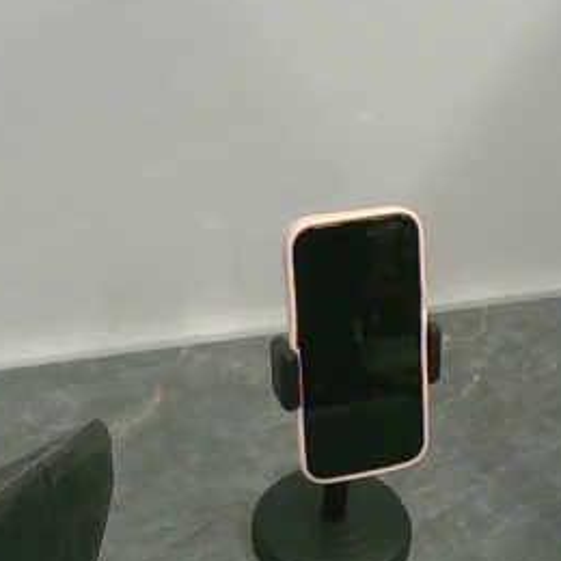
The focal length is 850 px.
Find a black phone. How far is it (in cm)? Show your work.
Pixel: (357, 268)
Edge pixels: (295, 348), (426, 341)
Apparent span = √((426 − 295)² + (348 − 341)²) = 131 px
Real span ≈ 7.3 cm
Distance = focal length × real span / apparent span = 850 × 7.3 / 131 = 47.4 cm
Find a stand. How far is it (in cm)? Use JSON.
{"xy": [329, 538], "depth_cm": 57.4}
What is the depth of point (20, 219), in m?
0.686
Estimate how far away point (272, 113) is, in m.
0.715
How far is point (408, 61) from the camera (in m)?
0.732
